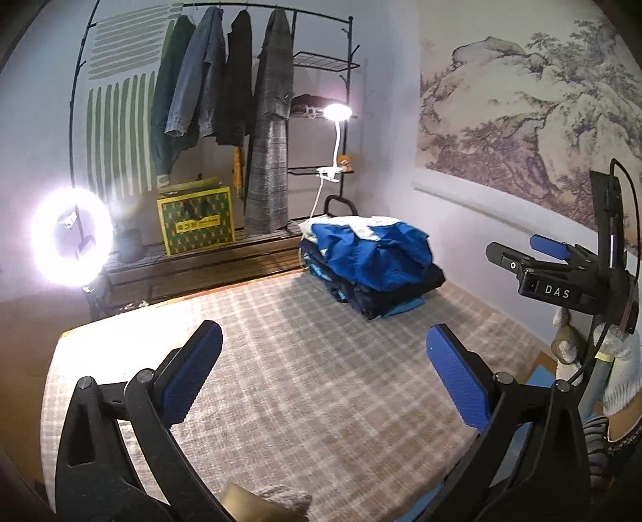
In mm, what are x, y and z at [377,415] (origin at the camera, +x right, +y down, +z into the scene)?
(94, 268, 347)

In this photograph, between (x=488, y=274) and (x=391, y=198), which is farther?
(x=391, y=198)

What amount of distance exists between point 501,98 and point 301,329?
1.306 meters

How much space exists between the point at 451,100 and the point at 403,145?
0.477 metres

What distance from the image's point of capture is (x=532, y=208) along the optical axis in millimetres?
798

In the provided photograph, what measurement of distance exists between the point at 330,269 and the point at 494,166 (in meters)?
0.991

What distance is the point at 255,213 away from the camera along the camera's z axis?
1052 millimetres

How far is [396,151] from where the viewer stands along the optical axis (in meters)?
1.520

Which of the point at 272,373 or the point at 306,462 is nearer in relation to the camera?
the point at 306,462

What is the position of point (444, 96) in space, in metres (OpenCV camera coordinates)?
(0.691, -0.902, 1.056)

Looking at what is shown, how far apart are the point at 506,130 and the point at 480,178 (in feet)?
0.965

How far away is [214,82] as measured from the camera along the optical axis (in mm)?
681

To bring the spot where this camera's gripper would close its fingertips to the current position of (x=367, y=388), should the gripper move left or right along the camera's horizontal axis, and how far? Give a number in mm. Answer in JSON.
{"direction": "right", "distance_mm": 84}

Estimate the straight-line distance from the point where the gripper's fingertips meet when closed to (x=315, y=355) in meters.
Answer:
0.378

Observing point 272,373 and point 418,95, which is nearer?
point 272,373

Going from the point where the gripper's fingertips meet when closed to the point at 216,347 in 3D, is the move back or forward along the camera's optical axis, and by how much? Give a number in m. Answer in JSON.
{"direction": "back", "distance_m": 0.025}

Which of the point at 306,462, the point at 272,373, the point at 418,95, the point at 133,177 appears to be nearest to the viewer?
the point at 306,462

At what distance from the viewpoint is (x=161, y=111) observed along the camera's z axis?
2.162ft

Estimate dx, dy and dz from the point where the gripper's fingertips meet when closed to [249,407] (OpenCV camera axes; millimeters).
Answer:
(-118, 214, 209)

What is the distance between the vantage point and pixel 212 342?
102mm

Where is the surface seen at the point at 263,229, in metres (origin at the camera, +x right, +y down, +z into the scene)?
(-0.257, -0.119, 1.077)

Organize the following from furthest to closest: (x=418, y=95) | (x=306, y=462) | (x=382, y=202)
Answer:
1. (x=382, y=202)
2. (x=418, y=95)
3. (x=306, y=462)

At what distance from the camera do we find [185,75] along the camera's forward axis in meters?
0.598

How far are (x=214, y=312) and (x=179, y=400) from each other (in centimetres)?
53.6

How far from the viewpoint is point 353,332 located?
0.546 m

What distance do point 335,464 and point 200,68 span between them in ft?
3.716

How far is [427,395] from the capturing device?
37.9 centimetres
